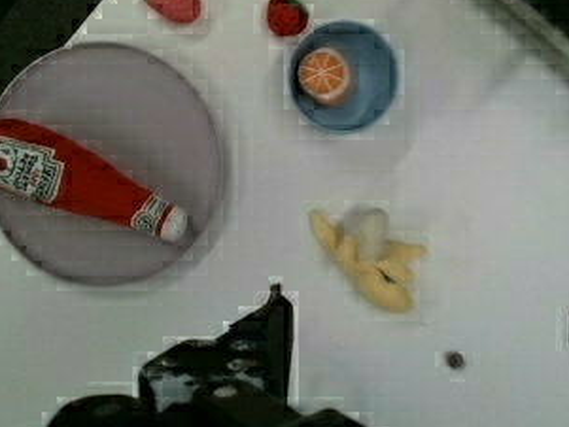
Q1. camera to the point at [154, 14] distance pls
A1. 57.4 cm

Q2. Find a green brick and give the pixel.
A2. not in this picture

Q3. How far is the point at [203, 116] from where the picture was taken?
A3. 58.2 cm

